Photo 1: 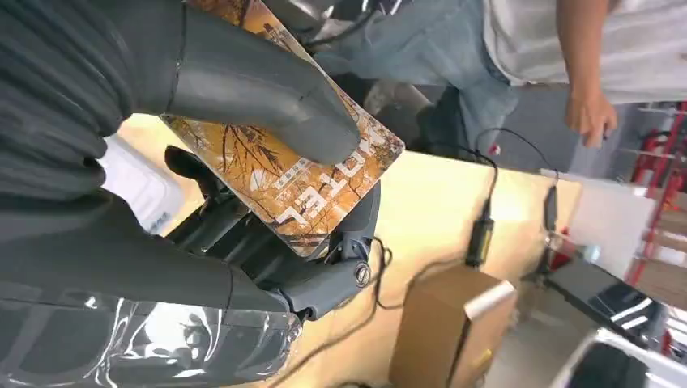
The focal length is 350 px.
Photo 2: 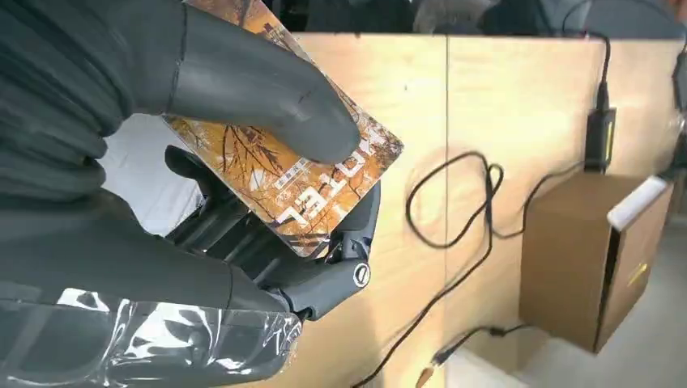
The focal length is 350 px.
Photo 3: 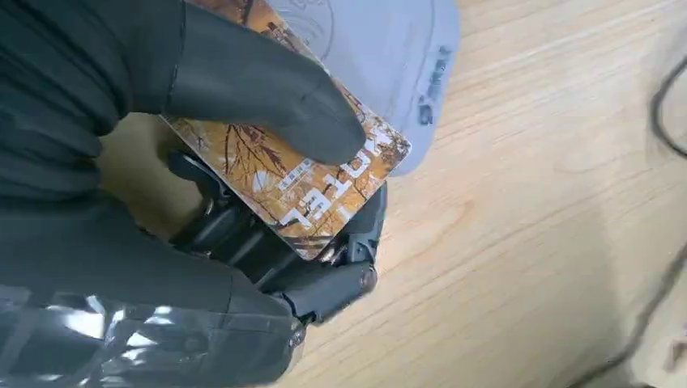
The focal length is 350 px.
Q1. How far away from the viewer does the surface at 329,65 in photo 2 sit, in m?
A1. 0.298m.

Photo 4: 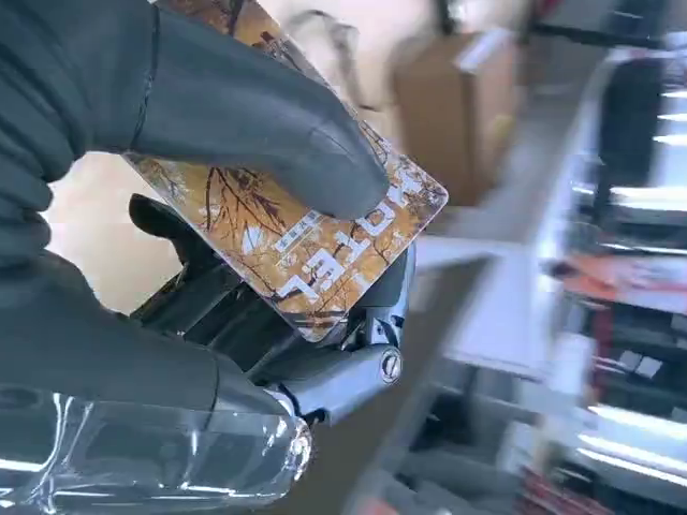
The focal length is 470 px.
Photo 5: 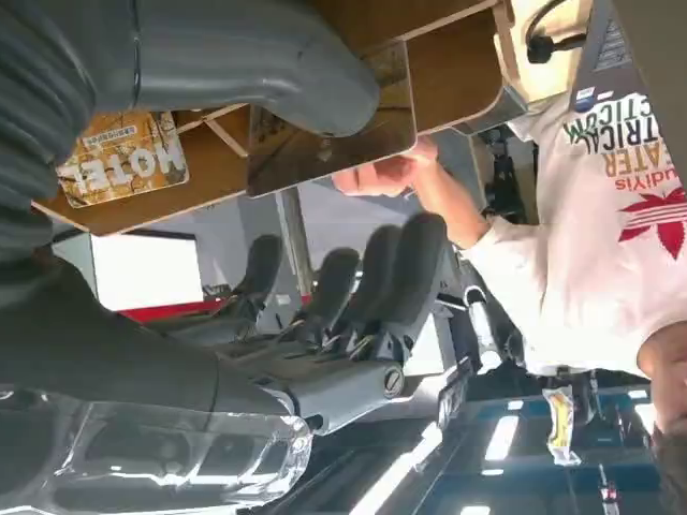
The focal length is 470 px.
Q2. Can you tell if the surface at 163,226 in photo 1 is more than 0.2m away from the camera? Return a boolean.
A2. True

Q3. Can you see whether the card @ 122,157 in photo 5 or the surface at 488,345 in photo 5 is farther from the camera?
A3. The surface at 488,345 in photo 5.

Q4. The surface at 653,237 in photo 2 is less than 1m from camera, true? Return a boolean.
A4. True

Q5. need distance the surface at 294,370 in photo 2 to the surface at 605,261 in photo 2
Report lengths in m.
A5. 0.413m.

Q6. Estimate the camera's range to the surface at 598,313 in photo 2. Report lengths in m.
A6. 0.482m.

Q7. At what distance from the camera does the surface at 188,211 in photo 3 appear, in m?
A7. 0.179m.

